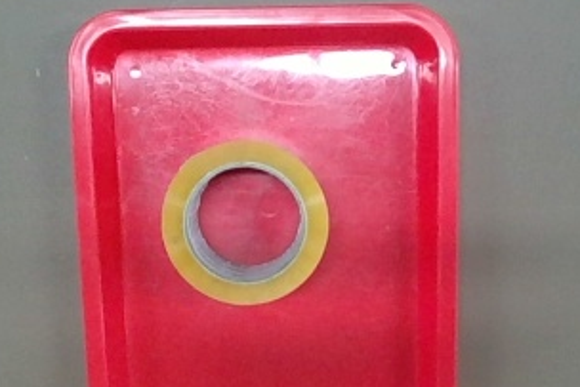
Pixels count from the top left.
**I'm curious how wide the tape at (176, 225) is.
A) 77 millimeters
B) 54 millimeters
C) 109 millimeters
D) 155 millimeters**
C)

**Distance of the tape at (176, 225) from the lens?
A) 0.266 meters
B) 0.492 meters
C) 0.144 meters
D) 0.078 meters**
B)

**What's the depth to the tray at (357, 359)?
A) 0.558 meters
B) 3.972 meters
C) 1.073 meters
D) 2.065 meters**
A)

